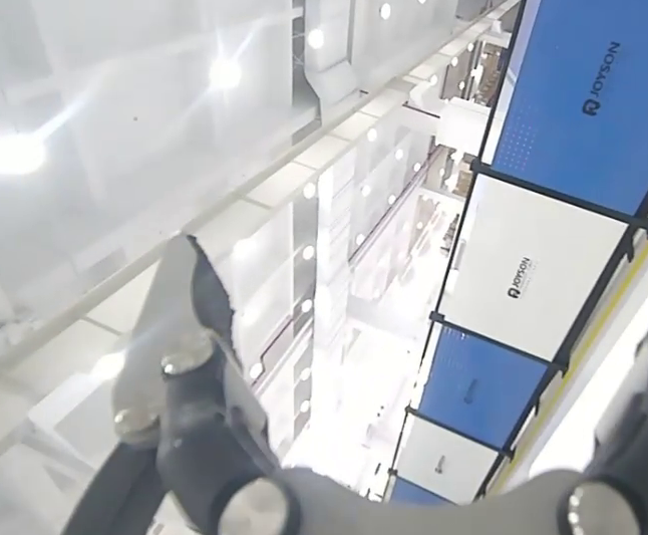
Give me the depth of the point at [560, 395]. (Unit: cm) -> 305.8 cm
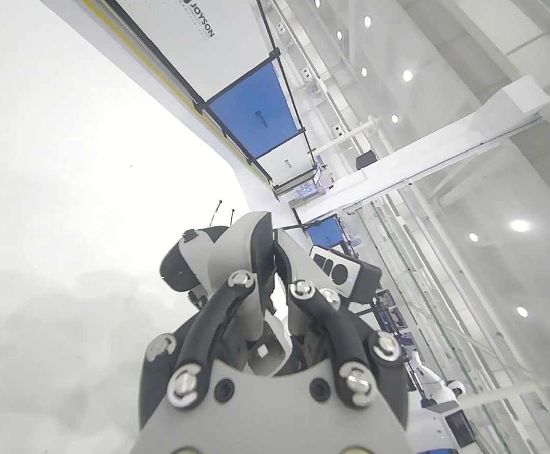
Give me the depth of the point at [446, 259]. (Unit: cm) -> 448.3 cm
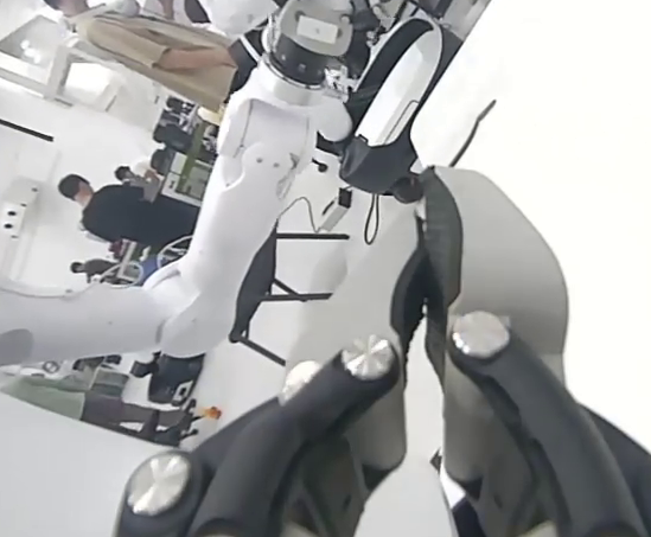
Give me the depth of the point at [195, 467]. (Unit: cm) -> 8.0 cm
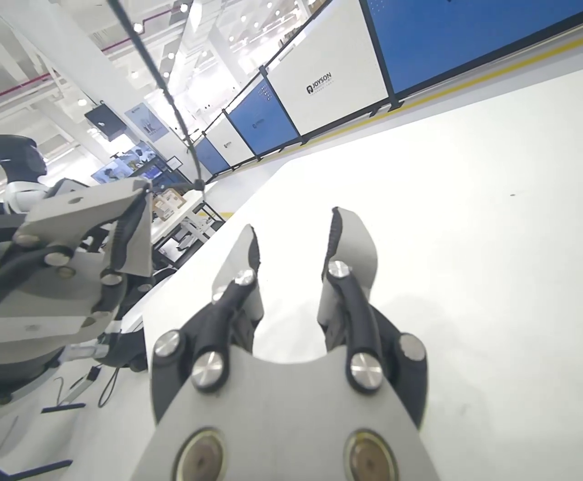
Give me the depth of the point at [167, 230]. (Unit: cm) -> 136.5 cm
